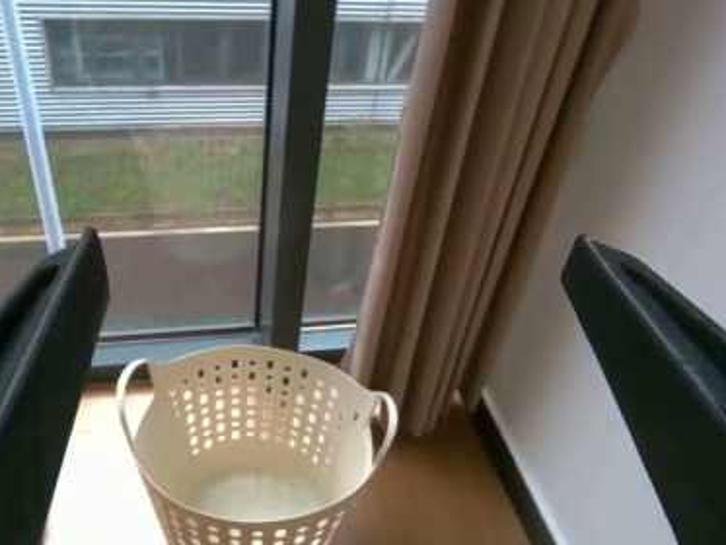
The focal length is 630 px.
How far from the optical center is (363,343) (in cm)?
135.2

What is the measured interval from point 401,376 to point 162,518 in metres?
0.611

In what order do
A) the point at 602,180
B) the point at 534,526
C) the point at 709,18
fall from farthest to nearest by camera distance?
the point at 534,526 > the point at 602,180 > the point at 709,18

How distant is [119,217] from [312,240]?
0.416m

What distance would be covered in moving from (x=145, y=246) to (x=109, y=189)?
0.550 ft

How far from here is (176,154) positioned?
4.047ft

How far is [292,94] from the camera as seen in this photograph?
1.027m

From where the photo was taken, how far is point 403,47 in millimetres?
1118

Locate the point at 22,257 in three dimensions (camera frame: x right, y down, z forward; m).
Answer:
(-0.748, -0.033, 1.307)

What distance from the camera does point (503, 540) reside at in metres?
1.358

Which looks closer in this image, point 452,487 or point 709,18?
point 709,18

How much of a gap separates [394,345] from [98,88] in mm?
779

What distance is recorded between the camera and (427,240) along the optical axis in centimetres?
115.6

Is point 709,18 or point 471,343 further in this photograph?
point 471,343

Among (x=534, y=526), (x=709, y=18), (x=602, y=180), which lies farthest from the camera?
(x=534, y=526)

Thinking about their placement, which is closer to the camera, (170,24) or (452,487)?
(170,24)

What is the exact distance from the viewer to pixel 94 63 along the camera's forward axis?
3.491 feet

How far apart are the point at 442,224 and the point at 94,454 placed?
35.11 inches

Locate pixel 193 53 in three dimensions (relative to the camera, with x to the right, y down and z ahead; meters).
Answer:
(-0.303, -0.392, 1.106)

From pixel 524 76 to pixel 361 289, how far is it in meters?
0.702

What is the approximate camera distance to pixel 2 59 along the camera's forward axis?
101.6cm

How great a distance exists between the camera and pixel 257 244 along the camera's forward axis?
1.448 metres

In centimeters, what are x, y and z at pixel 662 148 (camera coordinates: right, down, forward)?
(41.9, -17.3, 94.0)
